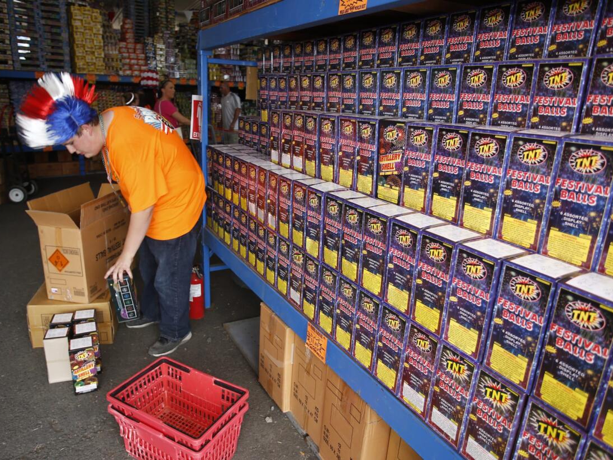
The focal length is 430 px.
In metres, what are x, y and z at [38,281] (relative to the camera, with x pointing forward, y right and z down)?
(3.80, -2.35, 0.45)

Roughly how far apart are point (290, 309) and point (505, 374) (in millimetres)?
1129

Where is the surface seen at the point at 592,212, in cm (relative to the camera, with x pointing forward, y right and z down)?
(100, 66, -4)

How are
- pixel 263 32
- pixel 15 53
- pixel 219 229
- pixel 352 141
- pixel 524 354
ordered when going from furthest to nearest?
pixel 15 53 > pixel 219 229 > pixel 263 32 > pixel 352 141 > pixel 524 354

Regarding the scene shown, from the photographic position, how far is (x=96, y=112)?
2.33 m

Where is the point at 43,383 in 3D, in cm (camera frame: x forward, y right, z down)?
(254, -155, 90)

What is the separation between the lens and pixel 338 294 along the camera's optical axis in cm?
172

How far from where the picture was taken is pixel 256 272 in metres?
2.42

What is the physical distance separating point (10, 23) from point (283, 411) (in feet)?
22.5

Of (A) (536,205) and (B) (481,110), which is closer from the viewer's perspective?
(A) (536,205)

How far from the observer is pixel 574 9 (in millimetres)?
1114

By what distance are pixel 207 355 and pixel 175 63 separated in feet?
23.5

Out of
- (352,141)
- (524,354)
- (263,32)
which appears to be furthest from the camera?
(263,32)

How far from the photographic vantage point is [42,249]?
2810mm

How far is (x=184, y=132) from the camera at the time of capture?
9.09m

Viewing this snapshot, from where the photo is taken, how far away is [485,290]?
1.13m

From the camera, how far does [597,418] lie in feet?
3.00

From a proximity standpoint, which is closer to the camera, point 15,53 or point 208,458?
point 208,458

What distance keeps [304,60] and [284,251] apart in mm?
1028

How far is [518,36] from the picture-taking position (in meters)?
1.25

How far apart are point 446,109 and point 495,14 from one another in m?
0.31

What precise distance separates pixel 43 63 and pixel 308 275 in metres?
6.77

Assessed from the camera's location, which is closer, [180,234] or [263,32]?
[263,32]
